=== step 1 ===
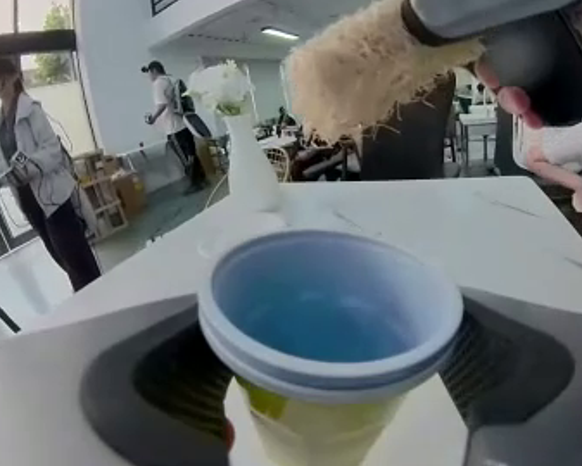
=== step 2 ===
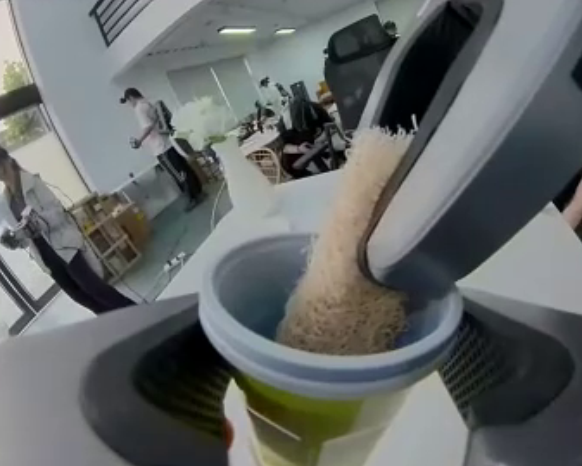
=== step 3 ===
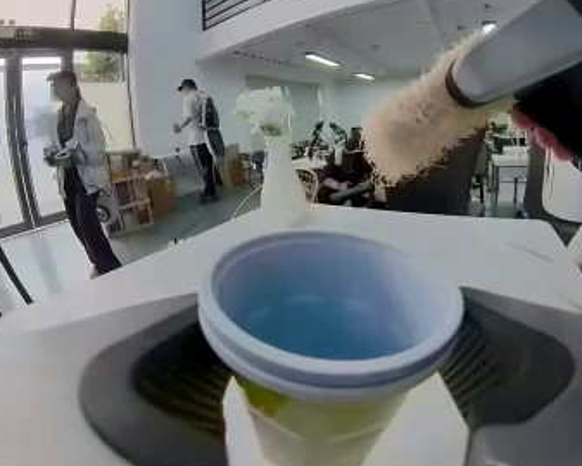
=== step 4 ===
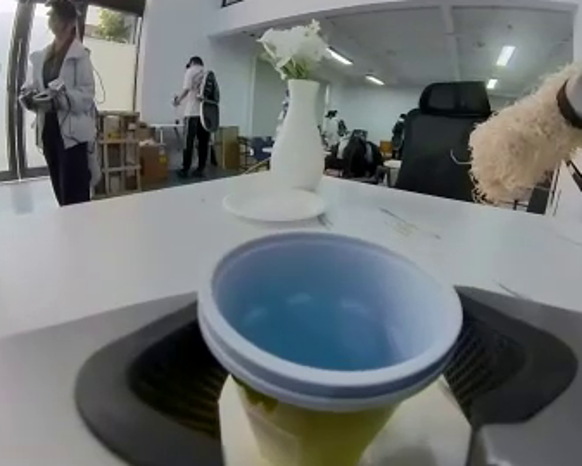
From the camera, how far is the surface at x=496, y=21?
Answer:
The surface at x=496, y=21 has a depth from the camera of 194.0 cm.
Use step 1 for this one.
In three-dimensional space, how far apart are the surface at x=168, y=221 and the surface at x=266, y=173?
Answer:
The surface at x=168, y=221 and the surface at x=266, y=173 sit about 250.4 cm from each other.
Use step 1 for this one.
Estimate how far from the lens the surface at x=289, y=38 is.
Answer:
The surface at x=289, y=38 appears at a camera distance of 420.1 cm.
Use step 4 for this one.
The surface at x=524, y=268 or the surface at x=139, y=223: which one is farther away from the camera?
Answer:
Of the surface at x=524, y=268 and the surface at x=139, y=223, the more remote from the camera is the surface at x=139, y=223.
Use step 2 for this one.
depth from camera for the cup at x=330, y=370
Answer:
Along the camera's viewing axis, the cup at x=330, y=370 is 3.8 cm out.
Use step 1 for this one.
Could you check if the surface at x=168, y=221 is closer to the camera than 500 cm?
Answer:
Yep
